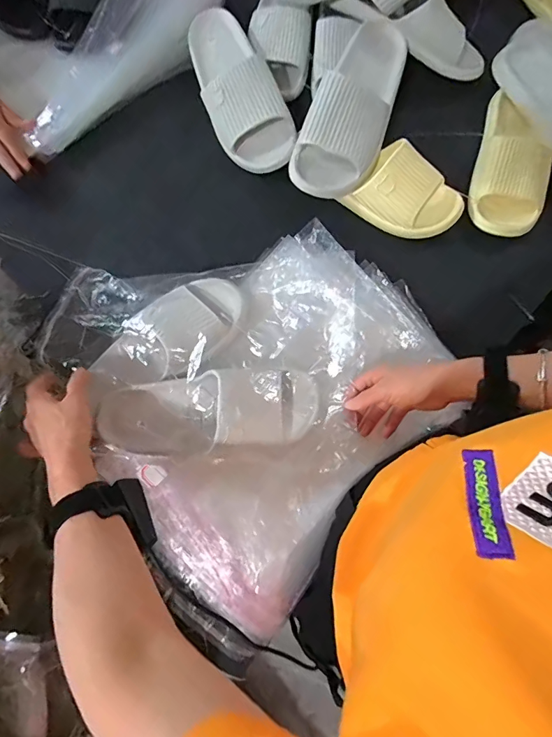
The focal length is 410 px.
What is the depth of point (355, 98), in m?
0.556
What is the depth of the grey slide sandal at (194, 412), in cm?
47.4
